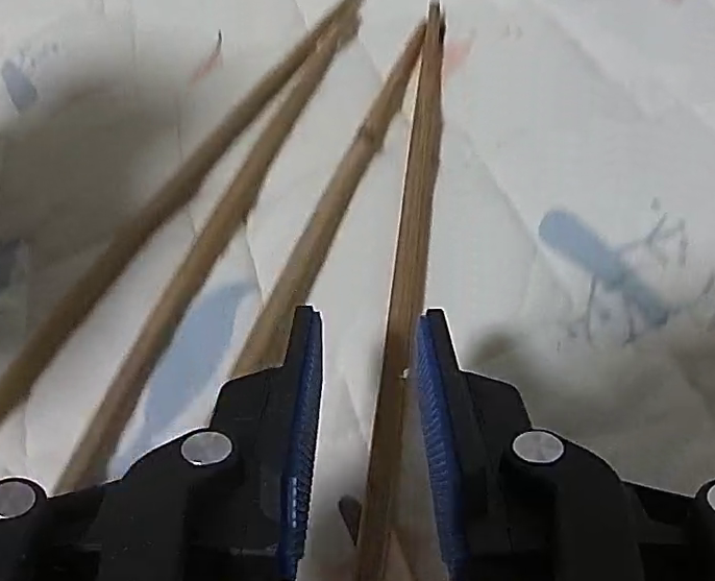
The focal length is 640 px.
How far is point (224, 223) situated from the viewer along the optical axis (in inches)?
7.60

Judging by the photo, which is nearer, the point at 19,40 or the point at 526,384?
the point at 526,384

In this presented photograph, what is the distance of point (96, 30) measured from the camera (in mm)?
272

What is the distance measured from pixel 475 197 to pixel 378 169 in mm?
32

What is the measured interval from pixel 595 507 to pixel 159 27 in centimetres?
26.8

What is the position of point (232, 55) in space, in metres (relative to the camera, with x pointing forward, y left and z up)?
(0.245, 0.051, 0.094)

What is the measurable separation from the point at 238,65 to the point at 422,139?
90 millimetres

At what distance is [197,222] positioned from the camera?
197 mm

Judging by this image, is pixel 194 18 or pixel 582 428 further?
pixel 194 18

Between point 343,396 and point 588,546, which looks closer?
point 588,546

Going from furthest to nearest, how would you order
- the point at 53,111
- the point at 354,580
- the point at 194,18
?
the point at 194,18, the point at 53,111, the point at 354,580

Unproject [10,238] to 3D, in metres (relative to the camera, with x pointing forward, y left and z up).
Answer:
(0.204, 0.123, 0.014)

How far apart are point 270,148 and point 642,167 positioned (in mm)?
122

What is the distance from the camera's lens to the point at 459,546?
75 millimetres

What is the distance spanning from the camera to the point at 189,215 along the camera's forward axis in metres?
0.199

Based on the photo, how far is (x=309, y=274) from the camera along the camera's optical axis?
0.179m

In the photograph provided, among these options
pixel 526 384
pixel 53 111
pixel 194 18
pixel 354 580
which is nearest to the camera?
pixel 354 580

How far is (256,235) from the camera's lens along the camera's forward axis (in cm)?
19.1

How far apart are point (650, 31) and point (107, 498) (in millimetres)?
247

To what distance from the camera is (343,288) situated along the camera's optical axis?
17.7 centimetres

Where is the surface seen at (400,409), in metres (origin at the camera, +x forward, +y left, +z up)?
(0.154, -0.010, -0.029)

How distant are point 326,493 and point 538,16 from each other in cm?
19.8

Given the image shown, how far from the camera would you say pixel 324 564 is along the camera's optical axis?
0.444 ft
